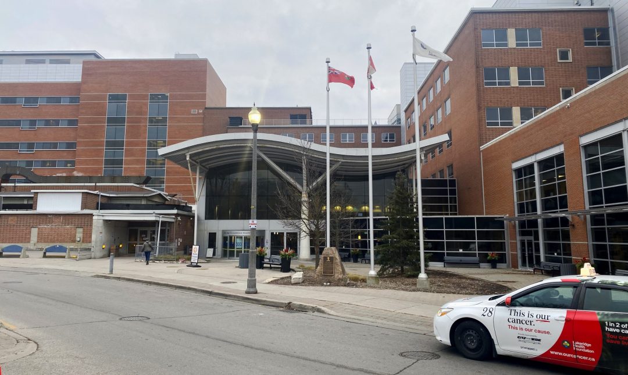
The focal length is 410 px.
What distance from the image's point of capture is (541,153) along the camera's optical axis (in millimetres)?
24547

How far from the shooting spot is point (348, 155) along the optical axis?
32688 millimetres

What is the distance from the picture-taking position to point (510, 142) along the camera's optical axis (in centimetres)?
2798

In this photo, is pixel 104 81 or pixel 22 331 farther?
pixel 104 81

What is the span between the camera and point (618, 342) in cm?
562

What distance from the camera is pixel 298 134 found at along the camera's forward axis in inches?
2175

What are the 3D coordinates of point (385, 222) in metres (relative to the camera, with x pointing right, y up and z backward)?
(3.92, -1.90, -22.30)

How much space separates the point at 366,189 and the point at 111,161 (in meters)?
38.8

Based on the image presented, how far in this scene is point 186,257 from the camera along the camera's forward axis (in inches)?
1228

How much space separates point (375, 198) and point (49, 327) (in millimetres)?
33063

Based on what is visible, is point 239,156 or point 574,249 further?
point 239,156

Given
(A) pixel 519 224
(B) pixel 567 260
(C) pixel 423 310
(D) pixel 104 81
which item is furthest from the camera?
(D) pixel 104 81

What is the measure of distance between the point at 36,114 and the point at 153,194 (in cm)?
3623

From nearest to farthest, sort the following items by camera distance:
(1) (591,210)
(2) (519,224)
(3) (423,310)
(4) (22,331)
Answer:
(4) (22,331) < (3) (423,310) < (1) (591,210) < (2) (519,224)

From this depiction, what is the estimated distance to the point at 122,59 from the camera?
5969 centimetres

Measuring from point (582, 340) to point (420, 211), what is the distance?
10.2m

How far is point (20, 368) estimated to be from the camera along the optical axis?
5.94 meters

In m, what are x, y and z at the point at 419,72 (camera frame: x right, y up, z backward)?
(18.21, 19.77, -70.50)

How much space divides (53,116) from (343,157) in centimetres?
5061

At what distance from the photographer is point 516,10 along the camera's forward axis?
33.8 m

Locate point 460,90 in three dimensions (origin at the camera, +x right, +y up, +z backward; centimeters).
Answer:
(1314, 864, -3656)

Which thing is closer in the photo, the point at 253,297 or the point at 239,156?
the point at 253,297

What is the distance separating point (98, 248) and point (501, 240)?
30.6m
